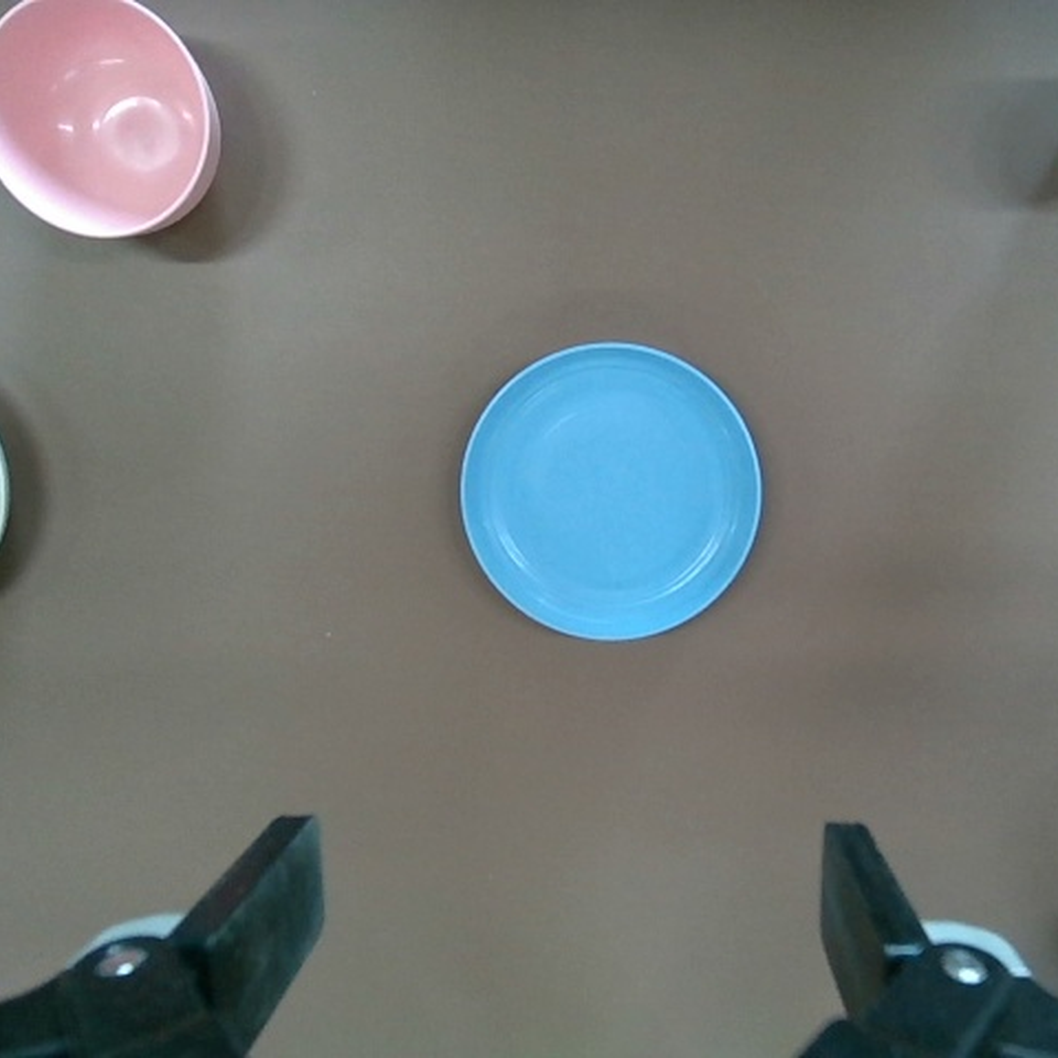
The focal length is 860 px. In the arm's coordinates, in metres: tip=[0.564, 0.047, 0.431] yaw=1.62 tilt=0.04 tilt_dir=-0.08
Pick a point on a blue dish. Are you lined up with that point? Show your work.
Blue dish: at (611, 490)
Where the gripper would land: (617, 522)
Gap right in the picture: about -0.003 m
Gap up in the picture: about 0.022 m
Picture right, in the arm's axes = (cos(yaw), sin(yaw)) = (cos(1.62), sin(1.62)) = (-0.049, 0.999)
Picture up, in the arm's axes = (-sin(yaw), cos(yaw)) = (-0.999, -0.049)
Move = gap right * picture right + gap up * picture up = -0.003 * (-0.049, 0.999) + 0.022 * (-0.999, -0.049) = (-0.022, -0.004) m
Target = tip + move = (0.564, 0.047) + (-0.022, -0.004) = (0.542, 0.043) m
Length of the move = sqrt((-0.022)^2 + (-0.004)^2) = 0.022 m
Lined up (within 0.02 m)? 0.022 >= 0.02, so no
